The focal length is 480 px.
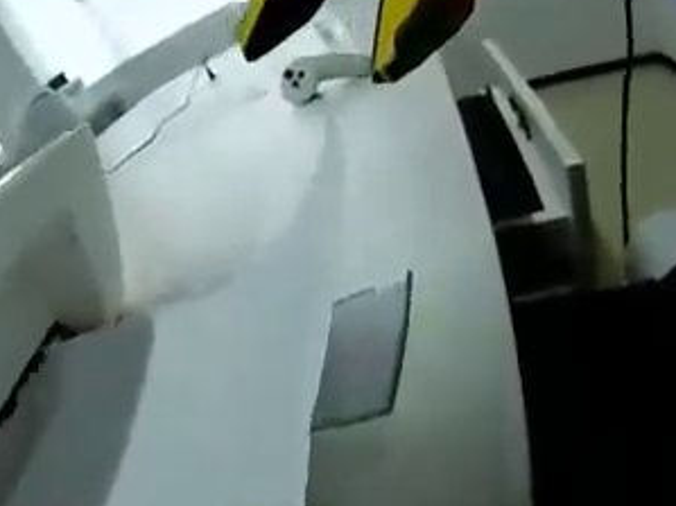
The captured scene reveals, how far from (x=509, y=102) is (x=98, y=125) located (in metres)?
2.312

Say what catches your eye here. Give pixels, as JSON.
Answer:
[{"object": "white paper sheet", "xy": [211, 394]}]

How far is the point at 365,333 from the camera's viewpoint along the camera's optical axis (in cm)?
16.6

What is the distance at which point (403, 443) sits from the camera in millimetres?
183

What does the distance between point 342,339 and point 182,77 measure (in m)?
1.755

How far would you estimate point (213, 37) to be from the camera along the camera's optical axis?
7.468ft

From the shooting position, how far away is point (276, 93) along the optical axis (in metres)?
0.735

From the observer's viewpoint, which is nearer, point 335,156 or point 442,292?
point 442,292

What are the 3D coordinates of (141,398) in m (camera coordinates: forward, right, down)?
(0.233, -0.105, 0.078)

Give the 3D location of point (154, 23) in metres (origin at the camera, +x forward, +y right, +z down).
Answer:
(2.230, -0.936, -1.265)

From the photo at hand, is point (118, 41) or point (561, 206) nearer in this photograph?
point (561, 206)

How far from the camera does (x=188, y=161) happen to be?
0.643 metres

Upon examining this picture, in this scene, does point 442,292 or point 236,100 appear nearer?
point 442,292

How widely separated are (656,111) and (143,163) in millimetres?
2062

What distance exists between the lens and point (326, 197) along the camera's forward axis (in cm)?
38.0

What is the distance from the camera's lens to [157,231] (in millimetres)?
481

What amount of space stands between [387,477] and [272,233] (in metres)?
0.231

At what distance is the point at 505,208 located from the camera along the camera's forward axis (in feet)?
1.417
